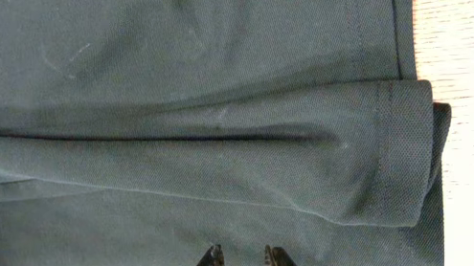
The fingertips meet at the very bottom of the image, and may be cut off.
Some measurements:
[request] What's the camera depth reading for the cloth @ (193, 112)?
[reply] ~6.9 inches
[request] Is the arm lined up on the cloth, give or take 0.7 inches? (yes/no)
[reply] no
